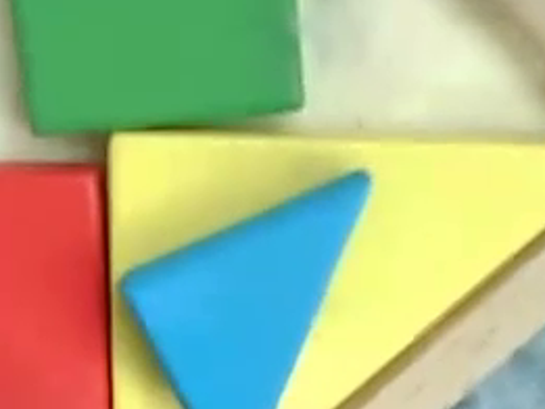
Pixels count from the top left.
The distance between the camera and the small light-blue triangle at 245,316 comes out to 126 millimetres.
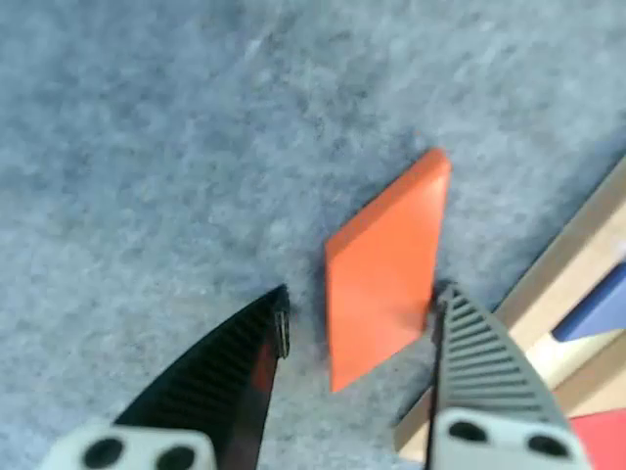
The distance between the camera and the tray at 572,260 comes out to 103 millimetres.
